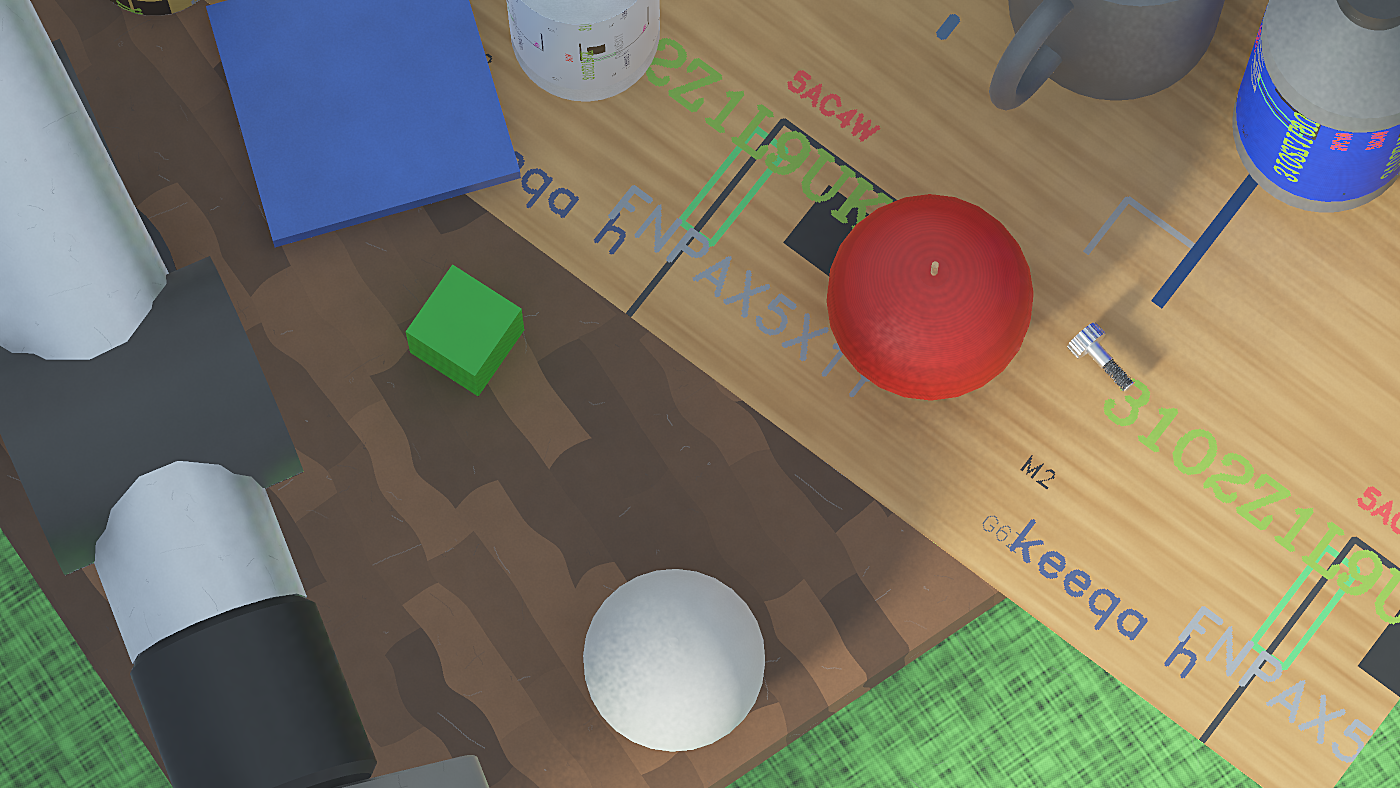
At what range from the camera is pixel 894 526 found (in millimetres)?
1938

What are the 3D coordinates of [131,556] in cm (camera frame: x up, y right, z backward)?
(-4.8, -16.7, -152.2)

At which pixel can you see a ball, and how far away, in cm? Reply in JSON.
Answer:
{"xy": [674, 660], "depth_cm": 185.8}

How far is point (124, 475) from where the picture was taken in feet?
4.988

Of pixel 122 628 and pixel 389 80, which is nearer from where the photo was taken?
pixel 122 628

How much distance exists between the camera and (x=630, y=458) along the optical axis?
194.4 centimetres

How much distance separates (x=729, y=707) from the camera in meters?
1.871

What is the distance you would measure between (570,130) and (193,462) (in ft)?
1.562

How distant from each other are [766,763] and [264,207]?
0.693m

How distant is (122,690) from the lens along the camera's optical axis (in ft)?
6.308

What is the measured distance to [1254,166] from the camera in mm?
1958

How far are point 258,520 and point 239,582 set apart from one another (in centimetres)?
2.3

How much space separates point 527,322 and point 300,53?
136mm

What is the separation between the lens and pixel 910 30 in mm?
1985

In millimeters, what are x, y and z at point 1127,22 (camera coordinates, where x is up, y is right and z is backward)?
(136, 156, -1886)

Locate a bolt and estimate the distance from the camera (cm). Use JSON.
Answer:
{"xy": [1099, 354], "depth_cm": 194.3}

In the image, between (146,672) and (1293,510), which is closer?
(146,672)

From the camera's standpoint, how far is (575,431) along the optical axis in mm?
1947

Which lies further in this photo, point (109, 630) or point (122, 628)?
point (109, 630)
